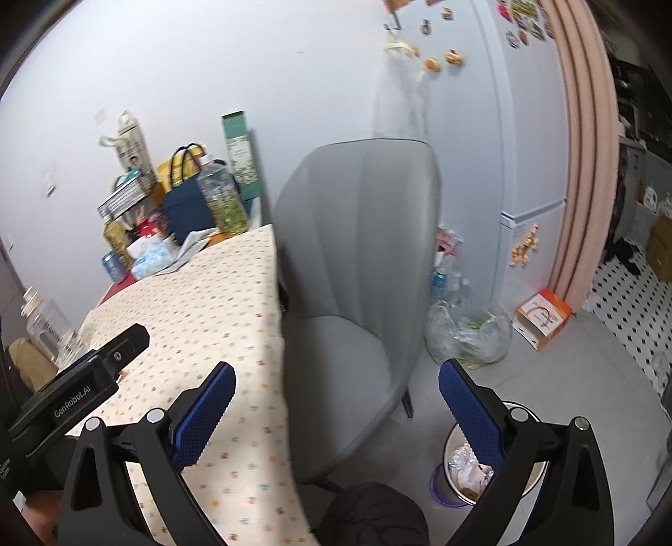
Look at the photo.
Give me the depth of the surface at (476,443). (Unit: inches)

It's roughly 2.7 in from the lens.

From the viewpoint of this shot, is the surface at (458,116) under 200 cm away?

yep

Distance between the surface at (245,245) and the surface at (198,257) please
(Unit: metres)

Somewhere around 0.139 m.

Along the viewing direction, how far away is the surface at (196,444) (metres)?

The surface at (196,444) sits about 0.067 m away.

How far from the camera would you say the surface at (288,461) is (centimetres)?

It's 22.7 cm away.

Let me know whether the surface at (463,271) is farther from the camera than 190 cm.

nope

